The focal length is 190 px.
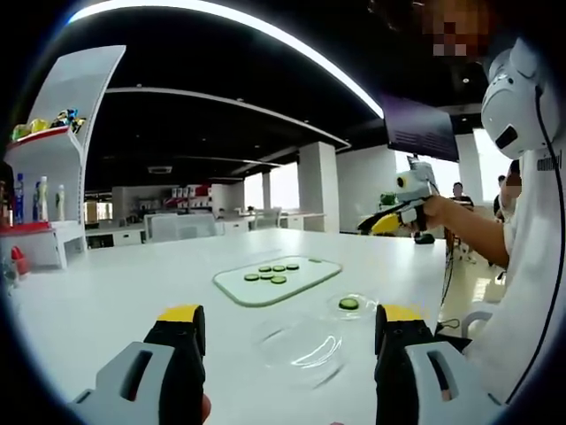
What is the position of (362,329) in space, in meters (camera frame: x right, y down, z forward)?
(0.095, 0.147, 0.196)

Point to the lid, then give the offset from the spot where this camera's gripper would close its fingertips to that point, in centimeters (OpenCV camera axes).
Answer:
(301, 345), offset (1.7, 10.1, 5.6)

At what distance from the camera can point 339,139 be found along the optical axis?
171.64 inches

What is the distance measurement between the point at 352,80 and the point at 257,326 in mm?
2683

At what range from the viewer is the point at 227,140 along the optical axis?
161.73 inches

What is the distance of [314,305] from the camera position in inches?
10.99

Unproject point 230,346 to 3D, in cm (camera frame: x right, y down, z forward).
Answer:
(-6.9, 15.5, 17.5)

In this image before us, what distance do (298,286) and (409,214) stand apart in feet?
0.836

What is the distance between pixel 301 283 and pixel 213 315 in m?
0.183

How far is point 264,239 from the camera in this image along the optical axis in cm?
96.2

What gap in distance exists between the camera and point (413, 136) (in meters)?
0.764

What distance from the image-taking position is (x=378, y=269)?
1.348ft

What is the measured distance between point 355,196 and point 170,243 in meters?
5.018

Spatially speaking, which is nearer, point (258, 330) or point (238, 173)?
point (258, 330)

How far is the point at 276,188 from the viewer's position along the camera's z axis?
19.309 feet

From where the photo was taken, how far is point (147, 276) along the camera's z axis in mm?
368

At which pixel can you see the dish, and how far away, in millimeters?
[351,306], 252 millimeters

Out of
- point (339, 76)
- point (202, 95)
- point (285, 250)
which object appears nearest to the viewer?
point (285, 250)

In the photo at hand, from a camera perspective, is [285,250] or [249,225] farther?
[249,225]
